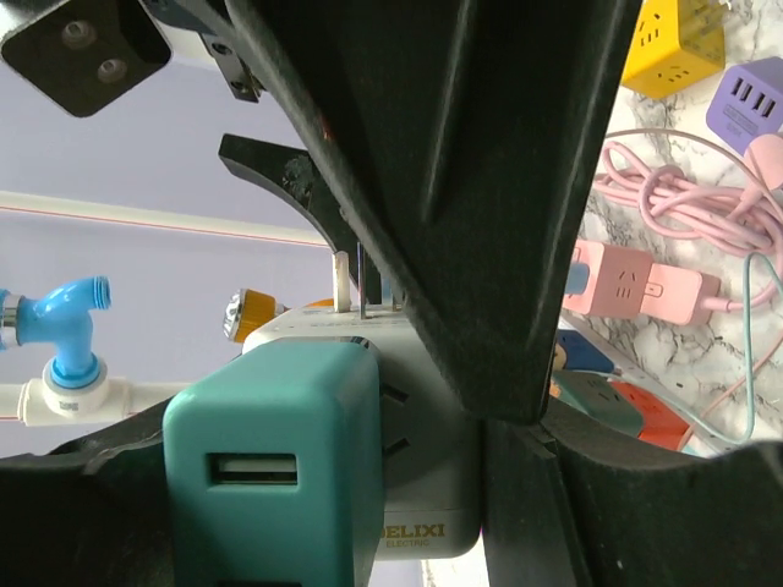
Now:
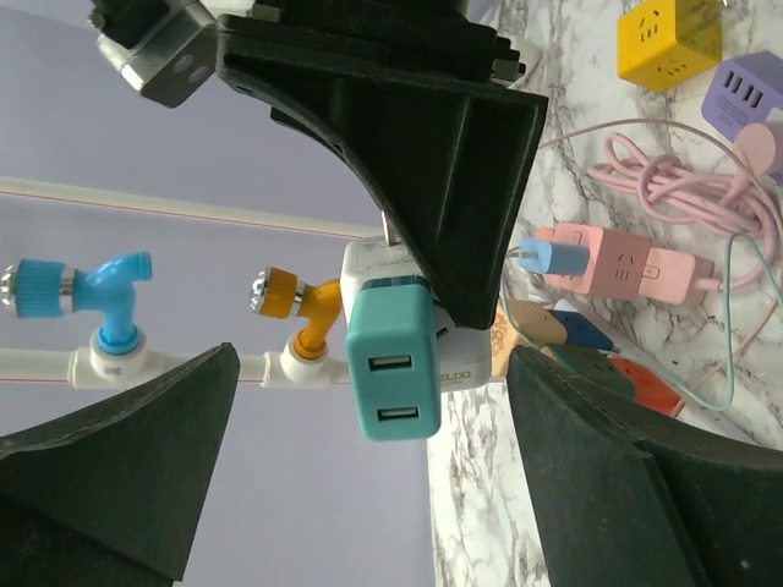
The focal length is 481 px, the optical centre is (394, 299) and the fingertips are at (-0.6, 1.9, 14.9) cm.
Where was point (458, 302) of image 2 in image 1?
[472, 356]
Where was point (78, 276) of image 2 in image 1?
[24, 305]
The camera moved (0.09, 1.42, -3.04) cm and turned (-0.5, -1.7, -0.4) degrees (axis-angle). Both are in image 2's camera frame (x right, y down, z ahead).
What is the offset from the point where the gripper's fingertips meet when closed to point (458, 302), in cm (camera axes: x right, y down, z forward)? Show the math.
In image 1: (472, 356)
Lens distortion: small
With the camera's turn undone = (472, 356) rotated by (0.5, 1.7, 0.4) degrees = (486, 353)
Disparity in y = 353 − 302 = 51 px
Pixels from centre = 353 − 299 = 54 px
Depth = (focal length × move down − pixels from centre × move ahead) ÷ disparity = (481 × 1.42 − 54 × (-3.04)) ÷ 51 = (683.02 − (-164.16)) ÷ 51 = 847.18 ÷ 51 = 16.6 cm
Right of the camera = (x − centre x) × depth ÷ focal length = (458 − 394) × 16.6 ÷ 481 = 2.2 cm
Down from the camera = (y − centre y) × depth ÷ focal length = (302 − 299) × 16.6 ÷ 481 = 0.1 cm
Offset = (right, down, depth) − fingertips = (2.2, 0.1, 16.6) − (-0.6, 1.9, 14.9) = (2.8, -1.8, 1.7) cm
If I closed now, would that point be between the fingertips? no
